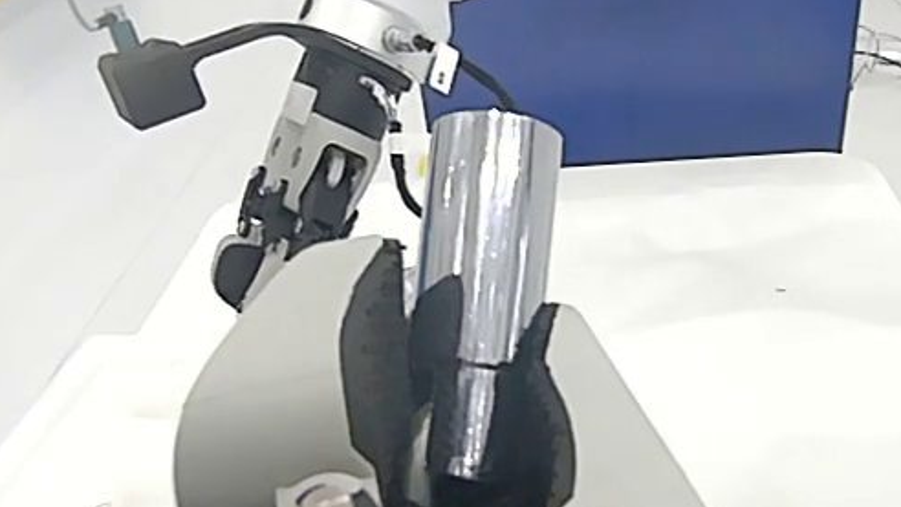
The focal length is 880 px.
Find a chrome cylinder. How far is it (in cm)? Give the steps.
Pixel: (493, 163)
Edges: (467, 479), (498, 110)
Span in the image = √((498 - 467)² + (479 - 110)²) = 370 px
Actual span ≈ 5.6 cm
Depth = focal length × actual span / span in the image = 880 × 5.6 / 370 = 13.3 cm
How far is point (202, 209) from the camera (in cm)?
215.9
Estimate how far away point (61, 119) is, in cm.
279.7
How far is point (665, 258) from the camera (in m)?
0.668
